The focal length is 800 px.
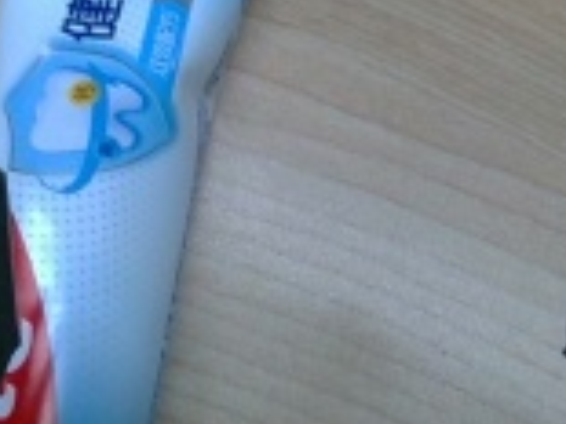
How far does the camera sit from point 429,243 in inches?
6.59

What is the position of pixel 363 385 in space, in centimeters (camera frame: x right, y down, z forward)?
(1.5, 3.4, 16.0)

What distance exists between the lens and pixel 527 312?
6.57 inches

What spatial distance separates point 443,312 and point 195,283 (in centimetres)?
5.1

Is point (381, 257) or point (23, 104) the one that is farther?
point (381, 257)

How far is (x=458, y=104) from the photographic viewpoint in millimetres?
175

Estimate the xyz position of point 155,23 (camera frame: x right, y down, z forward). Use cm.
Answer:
(-2.4, -3.5, 14.6)

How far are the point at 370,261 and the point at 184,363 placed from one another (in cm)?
4.3

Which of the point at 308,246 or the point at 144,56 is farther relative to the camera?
the point at 308,246

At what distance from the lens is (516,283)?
6.61 inches

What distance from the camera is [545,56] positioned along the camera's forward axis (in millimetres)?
180

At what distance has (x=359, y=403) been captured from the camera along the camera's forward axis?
15.9 cm

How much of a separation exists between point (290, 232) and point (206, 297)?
0.02 m

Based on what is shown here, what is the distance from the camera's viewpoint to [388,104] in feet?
0.57

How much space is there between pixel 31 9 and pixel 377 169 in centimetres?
7.7

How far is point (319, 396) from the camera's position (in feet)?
0.52

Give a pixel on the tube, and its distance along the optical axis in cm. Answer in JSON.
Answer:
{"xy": [111, 184], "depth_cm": 13.5}
